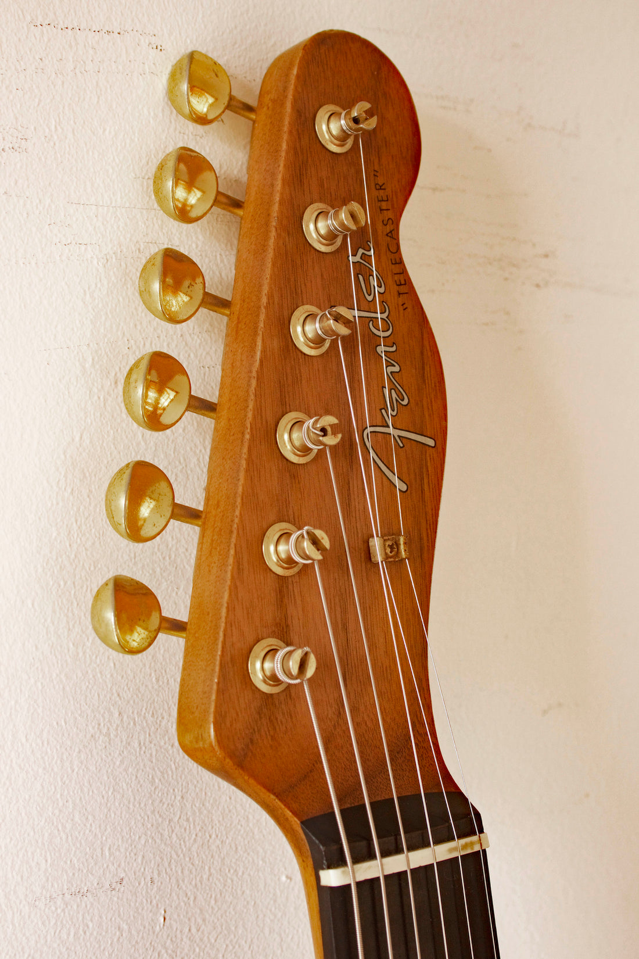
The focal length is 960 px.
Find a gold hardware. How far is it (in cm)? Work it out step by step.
Pixel: (144, 503)
Edge pixels: (108, 485), (197, 526)
Size in pixels = √((197 - 108)² + (526 - 485)²) = 98 px
Actual size ≈ 2.3 cm
Depth = focal length × actual size / size in pixels = 960 × 2.3 / 98 = 22.5 cm
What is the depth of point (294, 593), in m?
0.236
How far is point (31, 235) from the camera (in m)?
0.259
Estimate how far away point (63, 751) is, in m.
0.252
